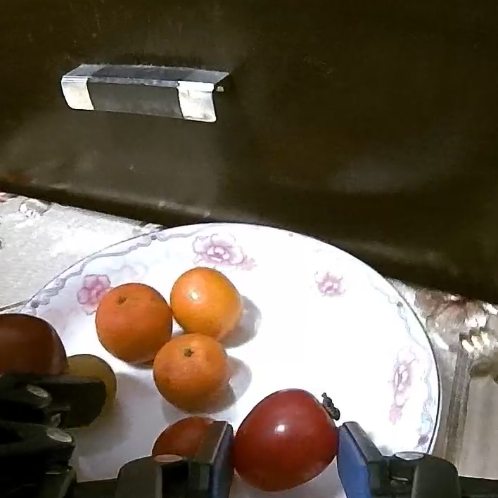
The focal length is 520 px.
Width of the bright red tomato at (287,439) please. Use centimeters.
2.9 centimetres
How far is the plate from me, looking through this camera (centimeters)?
23.2 centimetres
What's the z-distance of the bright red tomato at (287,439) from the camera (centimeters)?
13.2 centimetres
